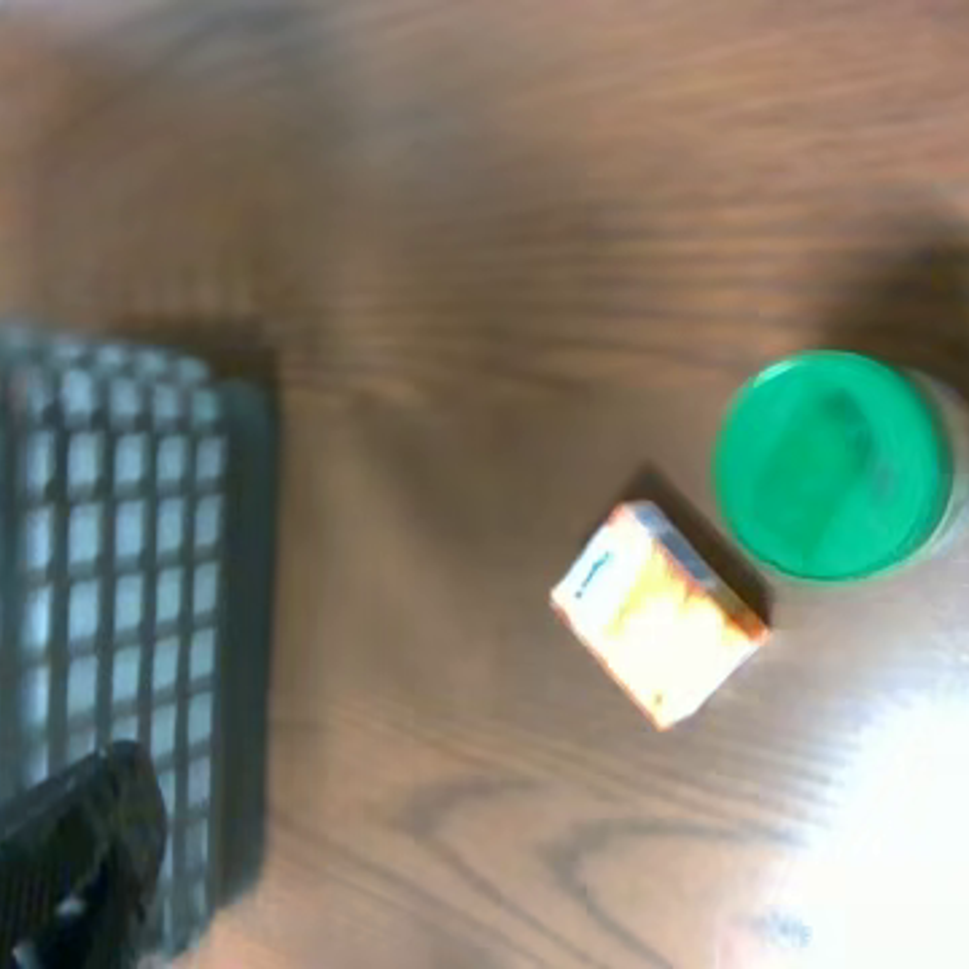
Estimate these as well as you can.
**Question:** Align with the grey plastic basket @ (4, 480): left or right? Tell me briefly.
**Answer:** Left, I think.

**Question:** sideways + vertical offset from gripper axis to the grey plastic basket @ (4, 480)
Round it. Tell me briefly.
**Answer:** Move 24 centimeters left and 8 centimeters down.

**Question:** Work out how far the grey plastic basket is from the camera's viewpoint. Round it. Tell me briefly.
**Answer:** Around 36 centimeters.

